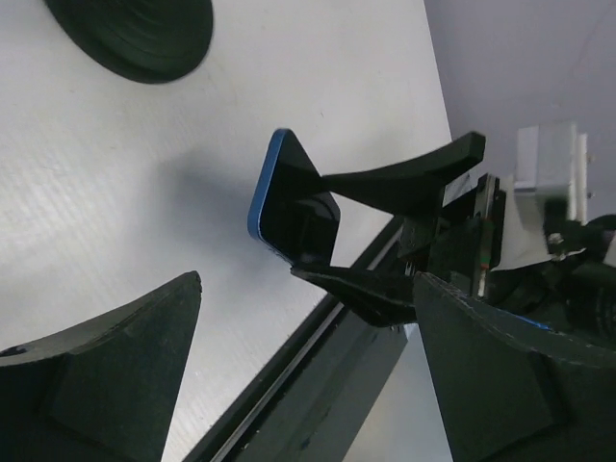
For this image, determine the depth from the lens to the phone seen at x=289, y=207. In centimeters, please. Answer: 24.5cm
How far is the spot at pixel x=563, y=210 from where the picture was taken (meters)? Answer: 0.176m
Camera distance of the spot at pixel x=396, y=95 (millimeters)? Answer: 536mm
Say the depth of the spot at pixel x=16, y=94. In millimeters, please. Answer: 199mm
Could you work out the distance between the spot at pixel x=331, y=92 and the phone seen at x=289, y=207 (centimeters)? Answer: 22.3cm
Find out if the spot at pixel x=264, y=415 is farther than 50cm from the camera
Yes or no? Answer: no
